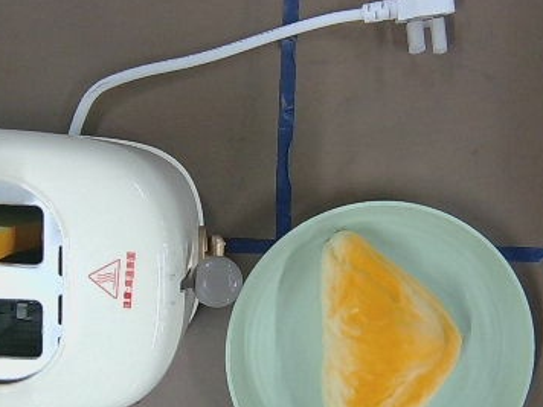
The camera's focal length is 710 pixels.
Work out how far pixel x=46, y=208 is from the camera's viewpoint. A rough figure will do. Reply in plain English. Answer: The depth of pixel x=46, y=208 is 30 cm.
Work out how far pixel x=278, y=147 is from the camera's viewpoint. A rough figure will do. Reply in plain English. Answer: The depth of pixel x=278, y=147 is 46 cm.
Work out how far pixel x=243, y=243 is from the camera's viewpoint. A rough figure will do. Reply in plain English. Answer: The depth of pixel x=243, y=243 is 46 cm.
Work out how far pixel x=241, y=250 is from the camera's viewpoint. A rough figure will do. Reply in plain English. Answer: The depth of pixel x=241, y=250 is 46 cm.
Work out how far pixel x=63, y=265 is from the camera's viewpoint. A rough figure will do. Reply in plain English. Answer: The depth of pixel x=63, y=265 is 30 cm.
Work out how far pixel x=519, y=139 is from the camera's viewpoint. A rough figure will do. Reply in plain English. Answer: The depth of pixel x=519, y=139 is 47 cm.
